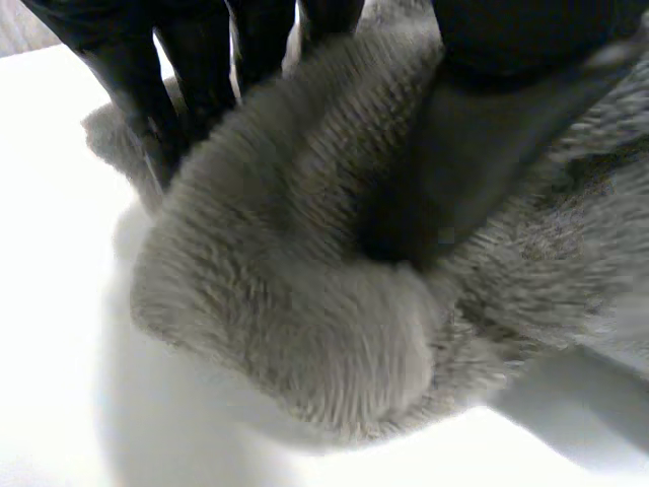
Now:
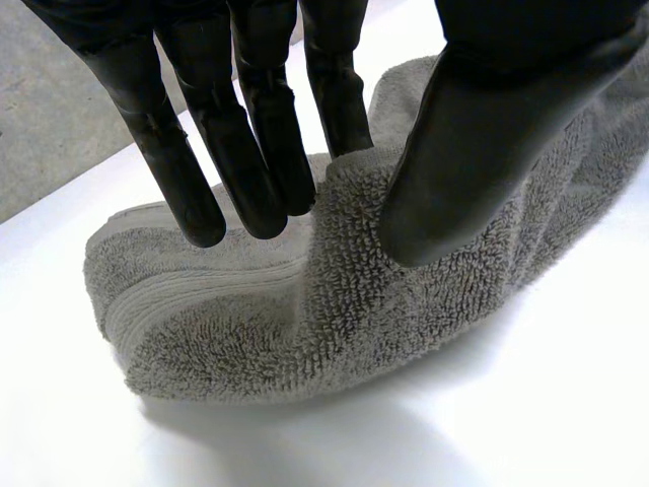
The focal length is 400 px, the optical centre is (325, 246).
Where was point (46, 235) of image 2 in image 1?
out of view
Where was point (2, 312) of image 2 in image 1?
out of view
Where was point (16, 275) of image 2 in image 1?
out of view
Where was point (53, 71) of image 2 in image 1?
out of view
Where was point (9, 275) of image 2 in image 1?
out of view
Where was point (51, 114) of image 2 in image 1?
out of view
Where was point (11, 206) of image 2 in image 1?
out of view
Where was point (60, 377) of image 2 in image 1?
out of view
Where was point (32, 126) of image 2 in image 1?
out of view
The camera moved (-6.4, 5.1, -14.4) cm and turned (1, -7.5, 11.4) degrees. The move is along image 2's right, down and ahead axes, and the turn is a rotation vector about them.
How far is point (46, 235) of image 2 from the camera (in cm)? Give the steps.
Match in image 1: out of view, so can't triangulate
Depth by eye: about 51.1 cm
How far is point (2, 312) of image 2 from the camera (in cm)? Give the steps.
Match in image 1: out of view, so can't triangulate
Depth by eye: about 41.3 cm
